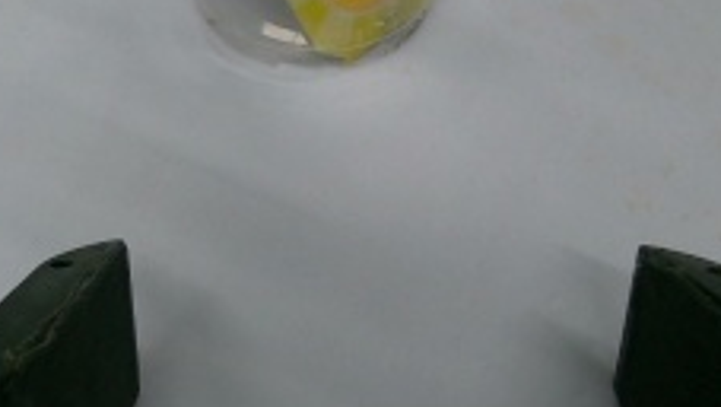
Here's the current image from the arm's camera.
depth at the point at (385, 144):
12.6 centimetres.
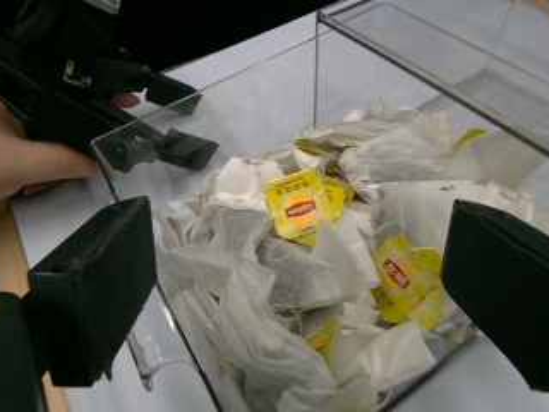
depth at the point at (489, 393):
17.6 centimetres.
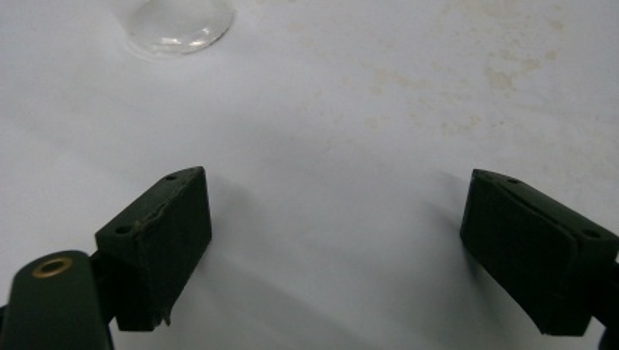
depth at the point at (605, 204):
10.6 centimetres.
